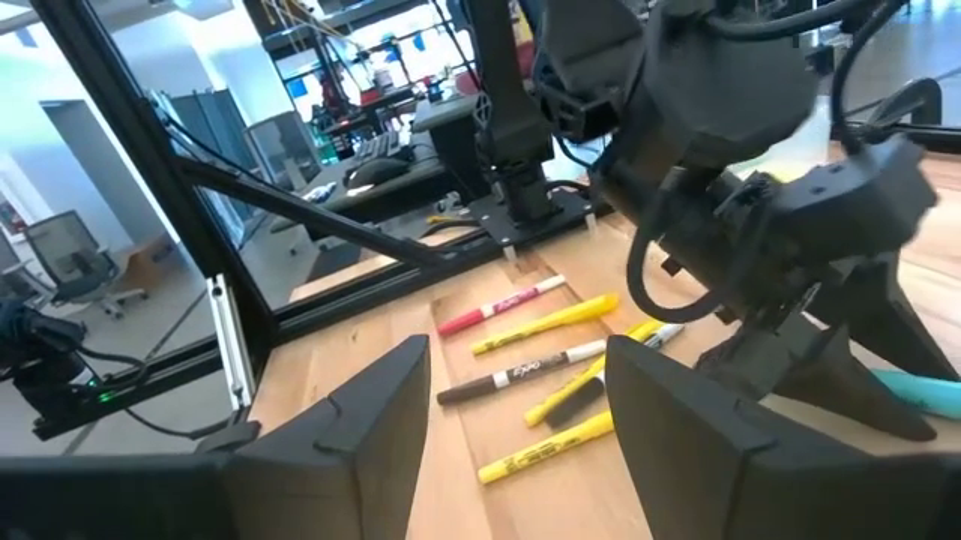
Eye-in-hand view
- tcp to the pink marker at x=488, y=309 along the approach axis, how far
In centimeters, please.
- 34.0 centimeters.
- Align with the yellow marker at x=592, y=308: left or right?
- Right.
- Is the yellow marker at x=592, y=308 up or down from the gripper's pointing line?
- Down.
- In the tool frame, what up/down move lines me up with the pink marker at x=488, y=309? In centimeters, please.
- 14.7 centimeters down.
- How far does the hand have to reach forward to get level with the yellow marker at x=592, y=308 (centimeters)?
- 28.4 centimeters.
